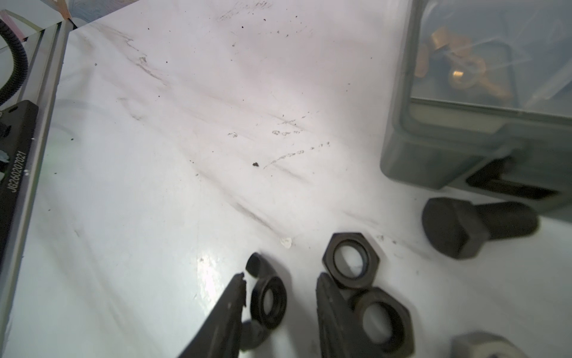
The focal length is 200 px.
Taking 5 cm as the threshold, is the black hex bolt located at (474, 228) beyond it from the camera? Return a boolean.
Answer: true
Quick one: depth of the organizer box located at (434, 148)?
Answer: 8.2 cm
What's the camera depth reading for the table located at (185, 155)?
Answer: 15.8 cm
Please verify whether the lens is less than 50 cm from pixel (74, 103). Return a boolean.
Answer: true
